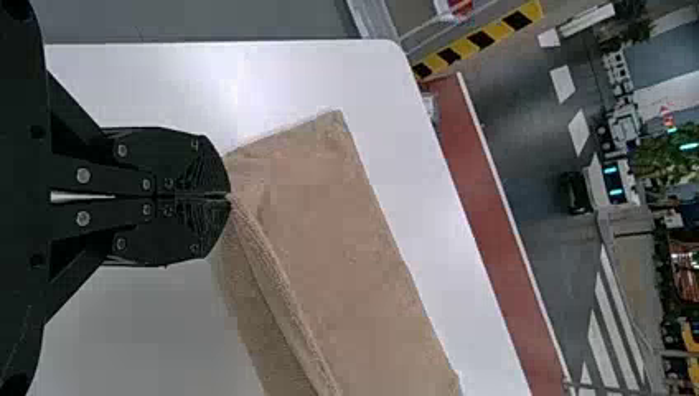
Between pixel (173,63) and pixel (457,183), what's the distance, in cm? It's about 229.1 cm.
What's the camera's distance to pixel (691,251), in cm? 747.7 cm, roughly.
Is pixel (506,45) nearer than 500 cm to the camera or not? yes
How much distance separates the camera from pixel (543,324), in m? I'd estimate 2.983 m.
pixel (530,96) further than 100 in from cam yes
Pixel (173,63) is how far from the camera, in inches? I'd estimate 11.8 in.
